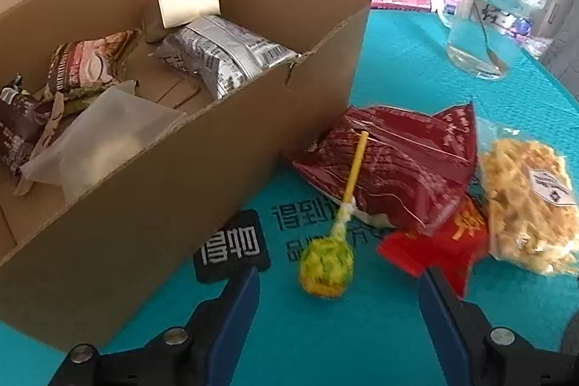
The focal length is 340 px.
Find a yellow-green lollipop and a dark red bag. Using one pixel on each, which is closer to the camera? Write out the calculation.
Yellow-green lollipop: pixel (326, 266), depth: about 13.9 cm
Dark red bag: pixel (391, 164), depth: about 16.0 cm
Depths: 13.9 < 16.0
Closer to the camera: yellow-green lollipop
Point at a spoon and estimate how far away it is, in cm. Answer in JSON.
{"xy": [482, 27], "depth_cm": 26.9}
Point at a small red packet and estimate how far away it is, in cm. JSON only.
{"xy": [438, 244], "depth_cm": 14.5}
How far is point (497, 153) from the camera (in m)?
0.171
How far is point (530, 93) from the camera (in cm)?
31.0
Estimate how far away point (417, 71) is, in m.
0.290
